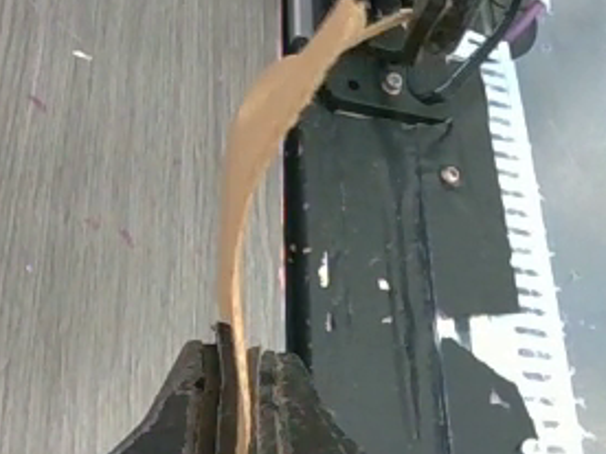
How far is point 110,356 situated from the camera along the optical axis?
0.36 metres

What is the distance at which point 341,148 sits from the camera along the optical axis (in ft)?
1.49

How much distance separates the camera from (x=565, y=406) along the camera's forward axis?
0.43 metres

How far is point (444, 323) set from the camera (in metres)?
0.43

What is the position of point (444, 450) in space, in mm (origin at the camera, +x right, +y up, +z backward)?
(59, -94, -397)

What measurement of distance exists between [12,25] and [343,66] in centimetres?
15.8

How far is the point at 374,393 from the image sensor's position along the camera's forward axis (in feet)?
1.30

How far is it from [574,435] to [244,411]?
0.34 meters

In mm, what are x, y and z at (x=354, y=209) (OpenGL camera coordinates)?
(23, 8, -440)

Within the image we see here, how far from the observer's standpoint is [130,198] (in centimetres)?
40.1

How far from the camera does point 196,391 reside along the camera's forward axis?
0.383 feet

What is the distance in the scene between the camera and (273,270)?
40.9 centimetres

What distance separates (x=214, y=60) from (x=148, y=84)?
1.49 inches

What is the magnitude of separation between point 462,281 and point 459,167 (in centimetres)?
6.4

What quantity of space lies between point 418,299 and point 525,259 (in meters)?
0.07

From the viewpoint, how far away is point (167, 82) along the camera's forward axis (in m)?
0.44

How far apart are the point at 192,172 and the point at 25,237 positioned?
81 mm

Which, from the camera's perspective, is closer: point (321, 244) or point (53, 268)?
point (53, 268)

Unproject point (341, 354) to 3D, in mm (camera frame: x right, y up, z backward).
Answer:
(16, -54, -401)
